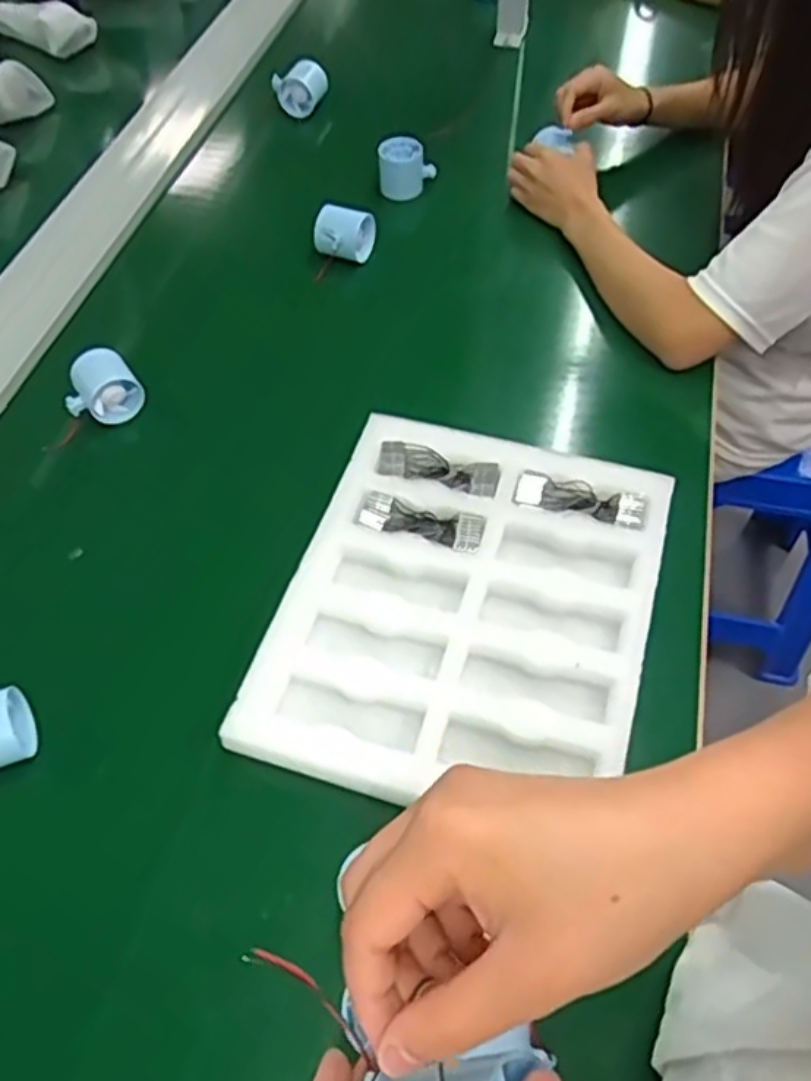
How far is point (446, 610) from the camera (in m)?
0.632
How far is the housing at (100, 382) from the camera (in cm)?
81.6
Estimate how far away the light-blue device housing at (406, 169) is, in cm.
102.7
